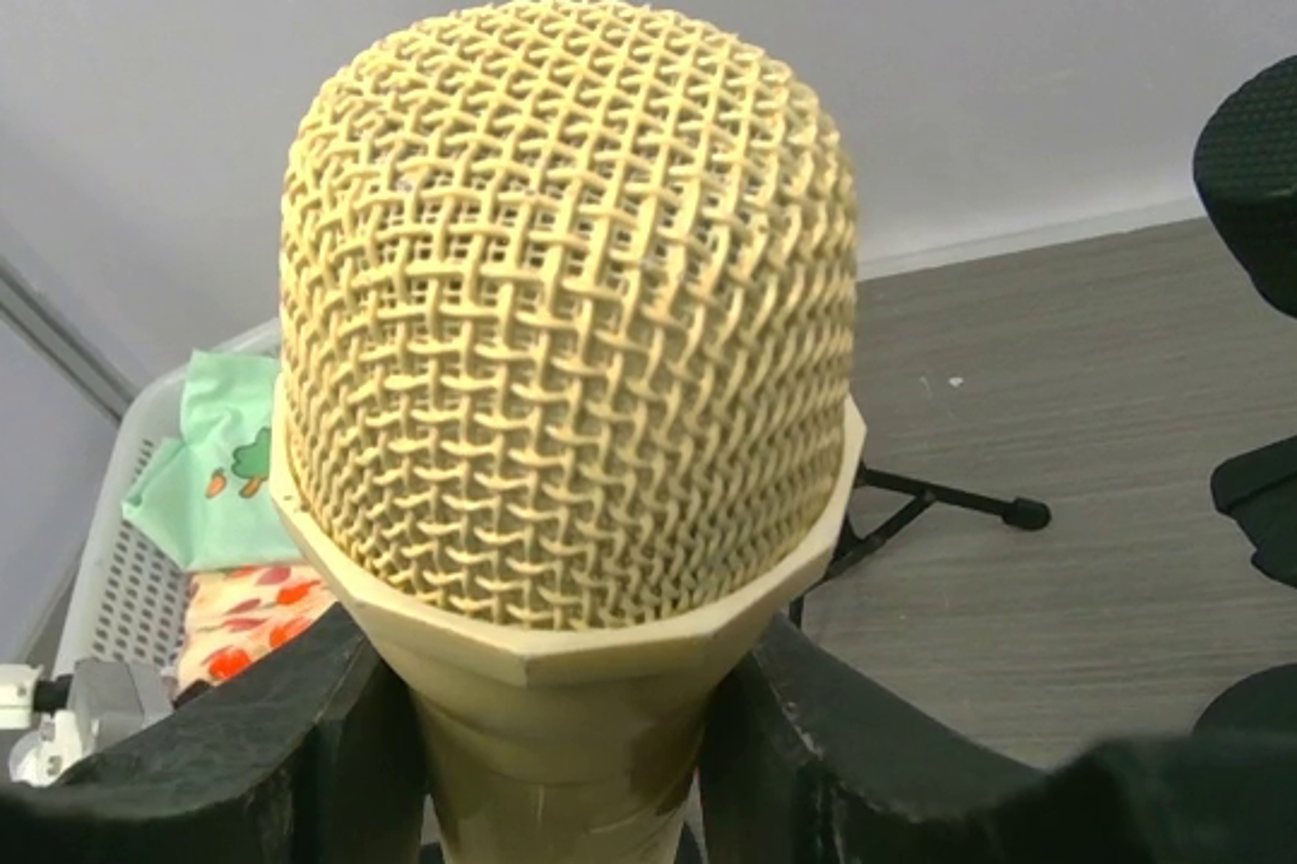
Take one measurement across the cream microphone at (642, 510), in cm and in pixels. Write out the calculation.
Physical size ≈ 4.8 cm
Opposite edges: (280, 510), (843, 510)
Size in pixels = 843 − 280 = 563 px
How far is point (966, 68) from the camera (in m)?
0.618
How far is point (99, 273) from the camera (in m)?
0.902
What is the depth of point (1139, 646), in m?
0.472
